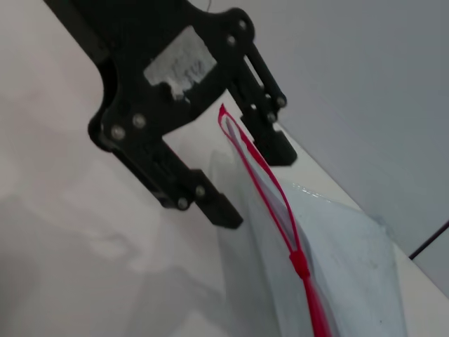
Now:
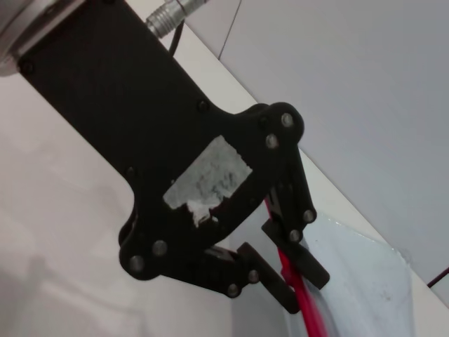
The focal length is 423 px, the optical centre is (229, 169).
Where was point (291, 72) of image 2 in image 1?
[272, 49]
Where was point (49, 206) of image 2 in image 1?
[25, 182]
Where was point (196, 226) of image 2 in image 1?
moved
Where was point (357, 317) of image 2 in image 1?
[340, 288]
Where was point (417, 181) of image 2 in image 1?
[398, 154]
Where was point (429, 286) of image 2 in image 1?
[411, 258]
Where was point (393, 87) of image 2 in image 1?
[373, 60]
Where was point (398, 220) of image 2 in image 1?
[379, 194]
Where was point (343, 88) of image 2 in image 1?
[324, 63]
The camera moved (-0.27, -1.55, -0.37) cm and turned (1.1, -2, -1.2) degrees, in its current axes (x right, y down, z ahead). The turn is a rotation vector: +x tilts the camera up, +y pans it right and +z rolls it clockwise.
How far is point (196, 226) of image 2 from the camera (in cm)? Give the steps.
In image 1: it moved, so can't triangulate
Depth ≈ 11.5 cm
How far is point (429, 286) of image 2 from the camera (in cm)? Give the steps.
In image 1: (411, 258)
Lens distortion: small
Corrected for the turn = (411, 258) rotated by (-1.1, 2, 1.2) degrees = (428, 272)
Parallax in y = 272 - 286 = -14 px
Pixels from centre = 272 - 169 = 103 px
Depth = (focal length × move down - pixels from centre × move ahead) / parallax = (423 × (-1.55) - 103 × (-0.37)) / (-14) = (-655.65 - (-38.11)) / (-14) = -617.54 / (-14) = 44.1 cm
